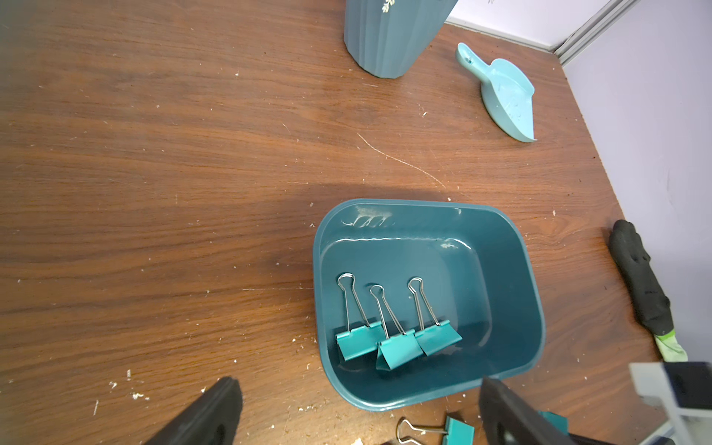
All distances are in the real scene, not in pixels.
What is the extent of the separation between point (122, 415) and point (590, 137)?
0.885 m

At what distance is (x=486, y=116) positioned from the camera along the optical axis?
1.457 feet

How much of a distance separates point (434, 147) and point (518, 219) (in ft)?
0.582

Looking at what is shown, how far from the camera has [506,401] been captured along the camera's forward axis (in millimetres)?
78

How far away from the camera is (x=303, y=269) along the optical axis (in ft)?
0.857

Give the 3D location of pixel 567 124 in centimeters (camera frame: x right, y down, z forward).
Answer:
(46.7, -23.5, 55.1)

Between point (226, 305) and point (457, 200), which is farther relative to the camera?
point (457, 200)

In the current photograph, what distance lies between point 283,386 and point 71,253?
0.665ft

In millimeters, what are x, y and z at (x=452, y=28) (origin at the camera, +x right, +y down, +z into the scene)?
(185, -375, 478)

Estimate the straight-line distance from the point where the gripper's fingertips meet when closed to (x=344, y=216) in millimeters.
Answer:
166

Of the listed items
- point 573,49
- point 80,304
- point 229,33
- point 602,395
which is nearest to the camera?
point 80,304

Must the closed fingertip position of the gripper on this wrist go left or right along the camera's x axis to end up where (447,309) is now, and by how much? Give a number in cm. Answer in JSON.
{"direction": "right", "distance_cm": 11.1}

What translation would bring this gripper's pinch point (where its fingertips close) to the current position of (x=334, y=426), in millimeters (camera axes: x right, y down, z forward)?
(-20, 115, 139)

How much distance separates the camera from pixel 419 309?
0.951 feet

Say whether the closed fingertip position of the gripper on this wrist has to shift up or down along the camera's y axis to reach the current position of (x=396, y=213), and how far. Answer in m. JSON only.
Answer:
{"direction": "up", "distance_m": 0.075}

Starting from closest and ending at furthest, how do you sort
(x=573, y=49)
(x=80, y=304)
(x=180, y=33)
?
(x=80, y=304) → (x=180, y=33) → (x=573, y=49)

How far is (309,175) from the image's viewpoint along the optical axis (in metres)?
0.292

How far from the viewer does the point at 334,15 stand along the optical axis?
37.6cm

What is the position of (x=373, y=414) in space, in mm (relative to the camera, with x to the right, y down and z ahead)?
(17, 164, 249)

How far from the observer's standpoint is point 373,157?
1.087 feet

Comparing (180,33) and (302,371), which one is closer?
(302,371)

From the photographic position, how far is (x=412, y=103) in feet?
1.263

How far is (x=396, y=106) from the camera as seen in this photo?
37.1 cm

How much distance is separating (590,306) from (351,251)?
1.392ft

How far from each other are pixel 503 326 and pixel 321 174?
274mm

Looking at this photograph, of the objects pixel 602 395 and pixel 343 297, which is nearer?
pixel 343 297

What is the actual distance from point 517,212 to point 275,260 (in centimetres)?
38.4
